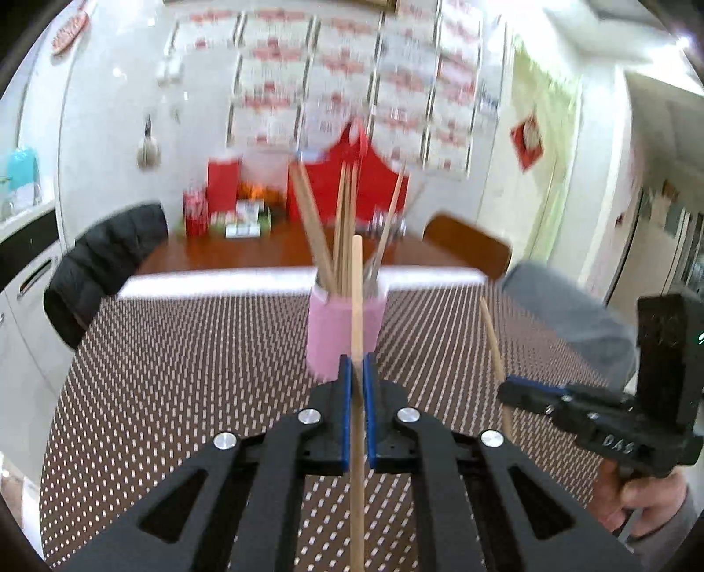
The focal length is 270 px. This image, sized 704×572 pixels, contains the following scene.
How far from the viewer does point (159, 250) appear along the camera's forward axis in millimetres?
538

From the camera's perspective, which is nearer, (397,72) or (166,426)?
(166,426)

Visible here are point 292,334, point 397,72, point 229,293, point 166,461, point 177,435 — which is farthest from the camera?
point 397,72

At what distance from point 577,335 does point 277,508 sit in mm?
691

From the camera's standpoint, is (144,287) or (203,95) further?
(203,95)

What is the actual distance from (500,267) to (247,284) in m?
0.722

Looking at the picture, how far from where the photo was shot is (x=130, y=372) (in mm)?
229

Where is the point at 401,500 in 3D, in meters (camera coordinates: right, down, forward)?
(0.041, 0.175, 0.178)

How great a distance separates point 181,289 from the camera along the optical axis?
401 millimetres

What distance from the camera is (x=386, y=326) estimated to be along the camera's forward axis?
404mm

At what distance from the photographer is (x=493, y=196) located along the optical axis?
140.4 centimetres

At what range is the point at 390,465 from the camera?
63mm

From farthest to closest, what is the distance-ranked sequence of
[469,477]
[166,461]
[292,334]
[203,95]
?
1. [203,95]
2. [292,334]
3. [166,461]
4. [469,477]

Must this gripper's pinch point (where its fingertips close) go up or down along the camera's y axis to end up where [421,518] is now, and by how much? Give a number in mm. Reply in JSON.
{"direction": "down", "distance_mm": 17}

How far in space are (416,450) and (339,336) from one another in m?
0.200

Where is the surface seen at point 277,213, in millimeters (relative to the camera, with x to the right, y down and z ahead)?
(-260, -275, 873)

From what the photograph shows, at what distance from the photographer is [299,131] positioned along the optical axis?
0.862 metres

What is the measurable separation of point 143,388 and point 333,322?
23.1 centimetres

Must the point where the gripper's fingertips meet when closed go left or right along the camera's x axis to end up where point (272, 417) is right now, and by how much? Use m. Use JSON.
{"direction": "left", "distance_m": 0.080}

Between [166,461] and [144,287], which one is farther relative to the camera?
[144,287]

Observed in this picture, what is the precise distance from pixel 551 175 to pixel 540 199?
23.8 centimetres

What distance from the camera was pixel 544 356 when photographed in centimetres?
37.6

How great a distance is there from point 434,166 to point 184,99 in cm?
109.2

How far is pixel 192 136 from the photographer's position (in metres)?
0.726

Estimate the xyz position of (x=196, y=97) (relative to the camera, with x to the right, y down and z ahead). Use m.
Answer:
(-0.564, -0.703, 0.654)

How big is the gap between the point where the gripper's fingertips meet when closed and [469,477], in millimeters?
80

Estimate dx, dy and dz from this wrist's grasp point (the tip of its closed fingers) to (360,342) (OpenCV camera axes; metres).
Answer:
(0.004, -0.011, 0.004)
